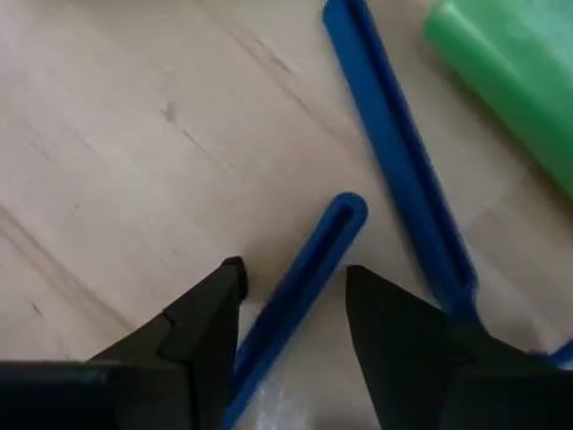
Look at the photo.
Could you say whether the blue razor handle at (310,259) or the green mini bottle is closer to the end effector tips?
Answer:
The blue razor handle
